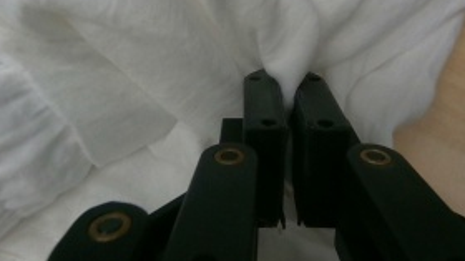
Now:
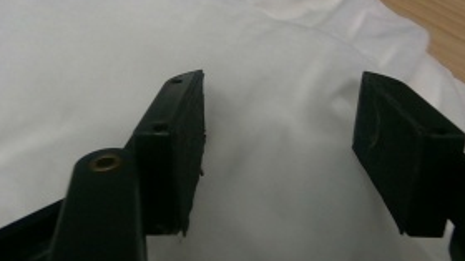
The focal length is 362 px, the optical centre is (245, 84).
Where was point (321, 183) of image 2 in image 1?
out of view
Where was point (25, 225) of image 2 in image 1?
on the gripper
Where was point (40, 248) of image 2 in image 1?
on the gripper
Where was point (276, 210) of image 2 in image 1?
out of view
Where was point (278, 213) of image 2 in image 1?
out of view
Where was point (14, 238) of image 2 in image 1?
on the gripper
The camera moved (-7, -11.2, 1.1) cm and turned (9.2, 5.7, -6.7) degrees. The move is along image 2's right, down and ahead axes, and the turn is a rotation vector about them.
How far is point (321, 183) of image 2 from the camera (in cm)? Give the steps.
Match in image 1: out of view, so can't triangulate
Estimated depth ~ 11.0 cm
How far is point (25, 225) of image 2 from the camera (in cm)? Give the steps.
Match in image 1: it moves with the camera, so can't triangulate
Estimated depth ~ 6.0 cm
